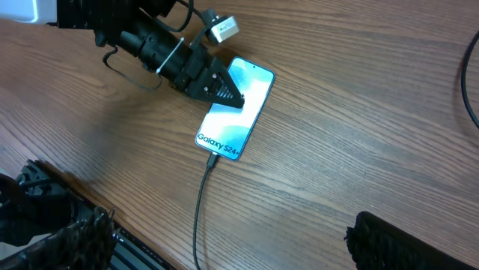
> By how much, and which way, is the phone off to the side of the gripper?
left: 1.7 cm
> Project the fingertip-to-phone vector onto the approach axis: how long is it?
approximately 30.1 cm
